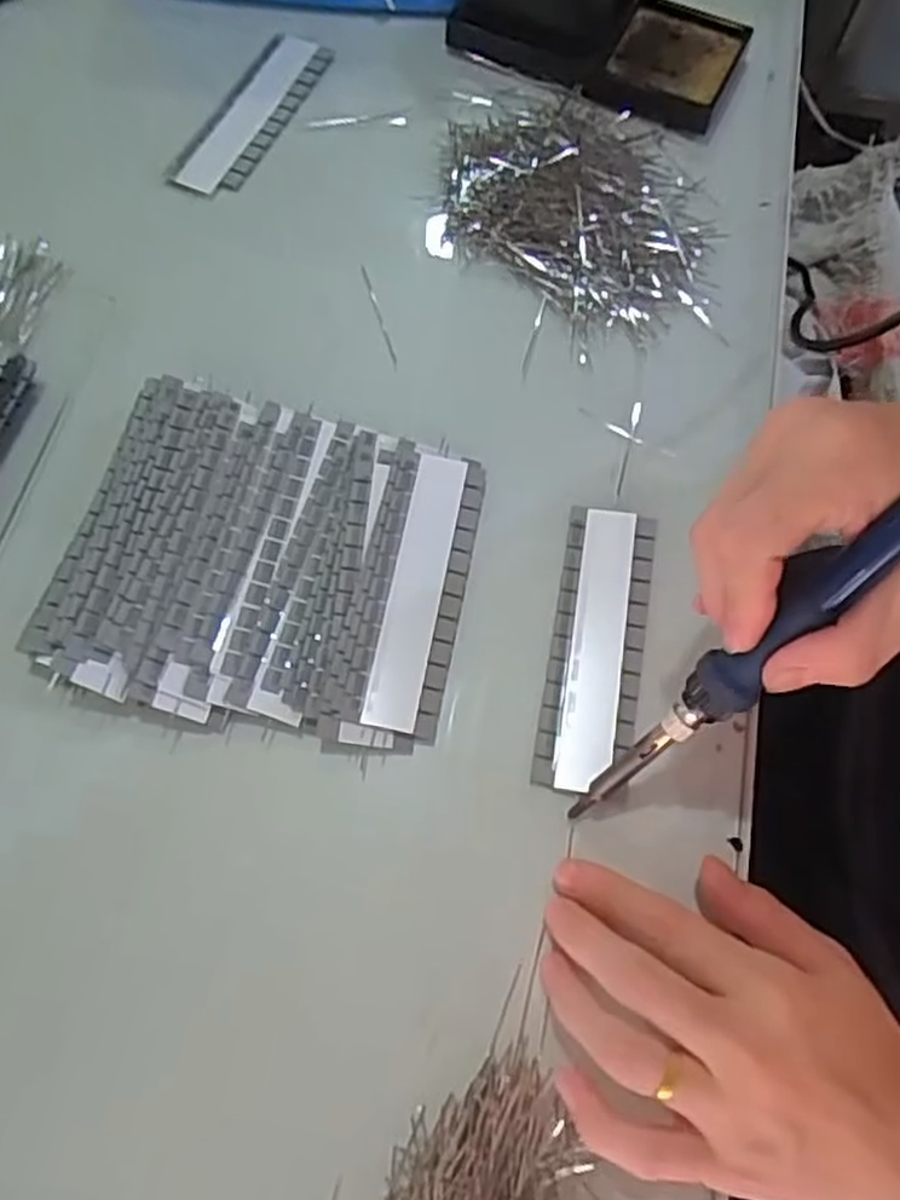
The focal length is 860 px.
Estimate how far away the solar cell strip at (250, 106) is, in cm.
47.4
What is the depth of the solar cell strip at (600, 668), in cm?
36.3
